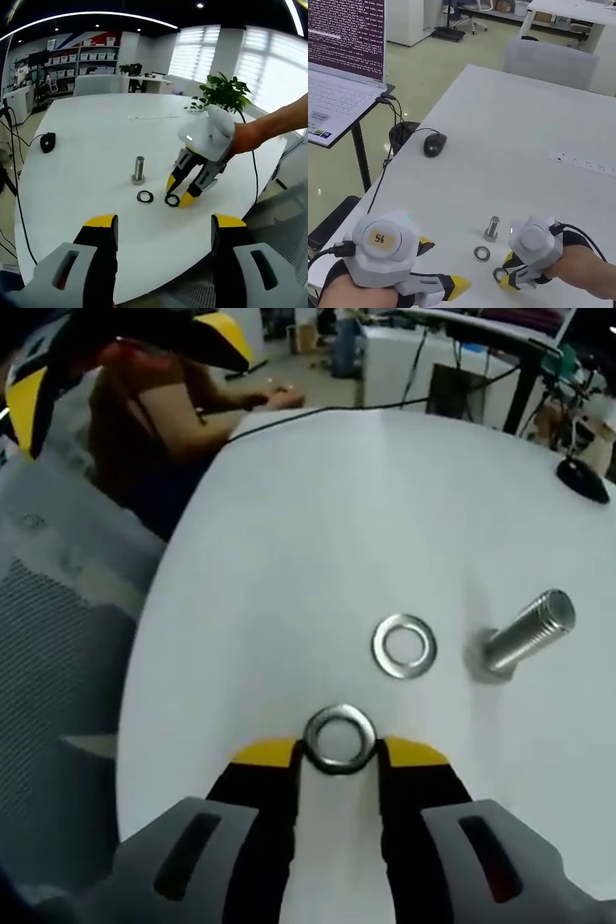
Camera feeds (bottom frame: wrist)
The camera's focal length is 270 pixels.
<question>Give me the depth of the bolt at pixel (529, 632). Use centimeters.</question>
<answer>Somewhere near 8.2 centimeters.</answer>
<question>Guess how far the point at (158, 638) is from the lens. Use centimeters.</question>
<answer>Its depth is about 15.9 centimeters.</answer>
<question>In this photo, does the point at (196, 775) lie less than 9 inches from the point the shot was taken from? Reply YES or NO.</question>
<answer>YES</answer>
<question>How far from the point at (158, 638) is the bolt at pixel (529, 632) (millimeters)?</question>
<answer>About 201 millimeters.</answer>
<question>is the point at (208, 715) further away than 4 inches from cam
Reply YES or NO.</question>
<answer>YES</answer>
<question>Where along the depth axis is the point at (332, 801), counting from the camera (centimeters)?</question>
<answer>Maybe 10.9 centimeters.</answer>
